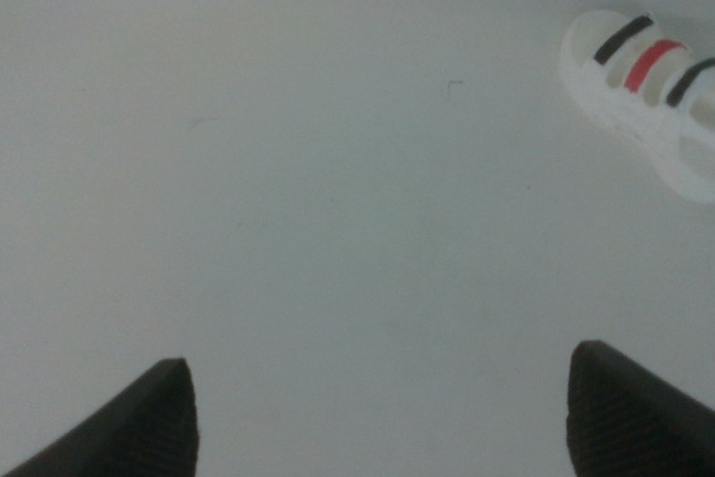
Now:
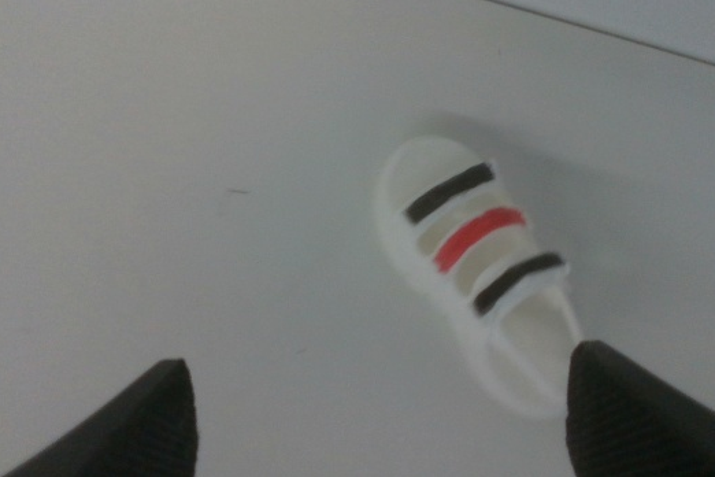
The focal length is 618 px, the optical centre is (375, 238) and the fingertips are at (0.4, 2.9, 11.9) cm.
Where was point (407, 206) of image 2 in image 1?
[594, 54]
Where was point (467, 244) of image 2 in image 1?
[648, 66]
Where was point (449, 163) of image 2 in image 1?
[616, 22]
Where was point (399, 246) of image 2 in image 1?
[589, 90]
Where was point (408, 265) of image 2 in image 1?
[600, 103]
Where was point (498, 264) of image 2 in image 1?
[675, 73]
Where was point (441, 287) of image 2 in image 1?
[633, 106]
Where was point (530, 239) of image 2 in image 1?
[693, 56]
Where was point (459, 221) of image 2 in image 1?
[637, 54]
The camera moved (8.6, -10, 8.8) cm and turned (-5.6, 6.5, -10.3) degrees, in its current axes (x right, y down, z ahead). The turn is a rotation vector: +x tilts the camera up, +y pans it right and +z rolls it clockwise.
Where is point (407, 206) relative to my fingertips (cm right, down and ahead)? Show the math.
Match in image 1: (594, 54)
Lens distortion: small
Without the rotation = (594, 54) rotated by (5.6, -6.5, 10.3) degrees = (558, 31)
Parallax in y = 31 - 206 = -175 px
Pixels from centre = 31 - 238 = -207 px
Depth = (focal length × move down - pixels from centre × move ahead) / parallax = (618 × (-10) - (-207) × 8.8) / (-175) = (-6180 - (-1821.6)) / (-175) = -4358.4 / (-175) = 24.9 cm
Right of the camera = (x - centre x) × depth / focal length = (407 - 375) × 24.9 / 618 = 1.3 cm
Down from the camera = (y - centre y) × depth / focal length = (206 - 238) × 24.9 / 618 = -1.3 cm
From the fingertips = (right, down, depth) - fingertips = (1.3, -1.3, 24.9) - (0.4, 2.9, 11.9) = (0.9, -4.2, 13.0) cm
Would the fingertips close on that exact spot? no
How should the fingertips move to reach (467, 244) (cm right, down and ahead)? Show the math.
Match in image 1: (648, 66)
Lens distortion: small
Without the rotation = (648, 66) rotated by (5.6, -6.5, 10.3) degrees = (605, 54)
Parallax in y = 54 - 244 = -190 px
Pixels from centre = 54 - 238 = -184 px
Depth = (focal length × move down - pixels from centre × move ahead) / parallax = (618 × (-10) - (-184) × 8.8) / (-190) = (-6180 - (-1619.2)) / (-190) = -4560.8 / (-190) = 24.0 cm
Right of the camera = (x - centre x) × depth / focal length = (467 - 375) × 24.0 / 618 = 3.6 cm
Down from the camera = (y - centre y) × depth / focal length = (244 - 238) × 24.0 / 618 = 0.2 cm
From the fingertips = (right, down, depth) - fingertips = (3.6, 0.2, 24.0) - (0.4, 2.9, 11.9) = (3.2, -2.7, 12.1) cm
Would the fingertips close on that exact spot? no
